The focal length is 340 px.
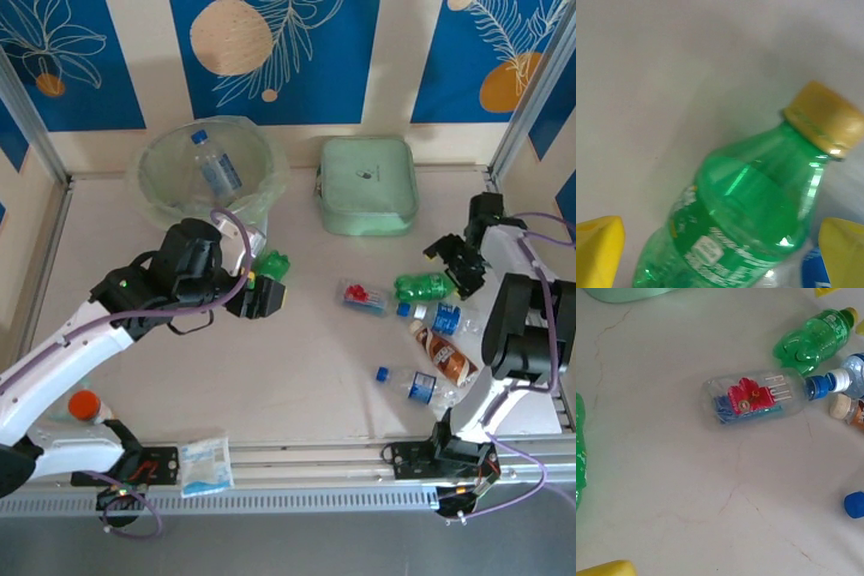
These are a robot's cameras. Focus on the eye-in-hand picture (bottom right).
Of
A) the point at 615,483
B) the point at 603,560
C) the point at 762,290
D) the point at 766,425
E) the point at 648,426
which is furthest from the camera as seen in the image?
the point at 762,290

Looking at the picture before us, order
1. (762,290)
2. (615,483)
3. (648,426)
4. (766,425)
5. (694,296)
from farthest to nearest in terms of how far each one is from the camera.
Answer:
(762,290), (694,296), (766,425), (648,426), (615,483)

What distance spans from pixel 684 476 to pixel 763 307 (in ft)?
0.956

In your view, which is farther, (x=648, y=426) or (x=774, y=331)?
(x=774, y=331)

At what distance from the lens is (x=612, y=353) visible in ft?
1.377

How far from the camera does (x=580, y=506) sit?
341 millimetres

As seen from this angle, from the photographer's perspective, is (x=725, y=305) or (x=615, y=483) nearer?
(x=615, y=483)

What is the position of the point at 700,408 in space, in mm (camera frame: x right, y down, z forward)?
(-22, -28, 418)

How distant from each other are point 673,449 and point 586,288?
0.224m

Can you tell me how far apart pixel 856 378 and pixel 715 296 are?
23.0 cm

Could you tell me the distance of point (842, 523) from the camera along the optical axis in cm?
40.0

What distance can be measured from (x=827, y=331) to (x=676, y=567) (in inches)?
13.46

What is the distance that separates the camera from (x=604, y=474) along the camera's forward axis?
359 millimetres

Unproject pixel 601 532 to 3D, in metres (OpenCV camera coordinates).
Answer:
(-0.111, 0.095, 0.336)

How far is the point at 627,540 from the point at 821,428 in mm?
276

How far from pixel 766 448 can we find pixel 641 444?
145 millimetres

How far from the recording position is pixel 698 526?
0.359 m

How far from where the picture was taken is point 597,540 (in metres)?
0.332

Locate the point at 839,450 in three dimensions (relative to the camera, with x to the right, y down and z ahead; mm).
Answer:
(160, 25, 444)

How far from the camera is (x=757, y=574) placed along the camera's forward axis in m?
0.352

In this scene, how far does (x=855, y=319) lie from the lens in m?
0.488

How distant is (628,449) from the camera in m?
0.376

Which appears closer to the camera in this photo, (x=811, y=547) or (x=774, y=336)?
(x=811, y=547)
